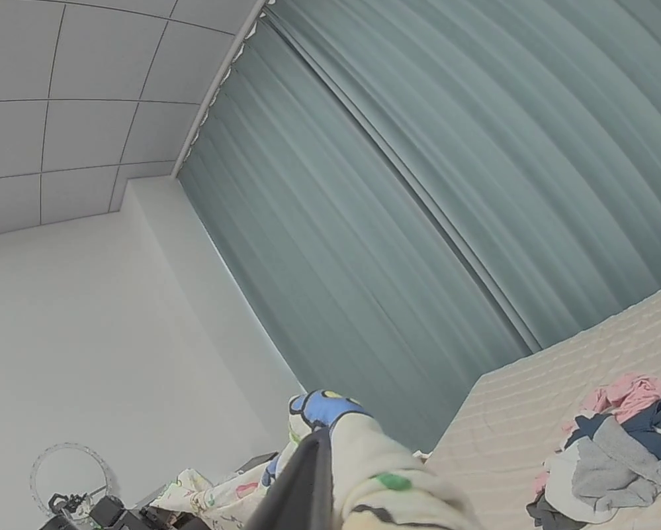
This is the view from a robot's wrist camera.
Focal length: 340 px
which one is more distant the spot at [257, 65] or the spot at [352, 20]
The spot at [257, 65]
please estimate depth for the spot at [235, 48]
2.07 metres
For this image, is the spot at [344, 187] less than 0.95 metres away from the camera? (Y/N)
N
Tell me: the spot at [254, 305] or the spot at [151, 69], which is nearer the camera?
The spot at [151, 69]
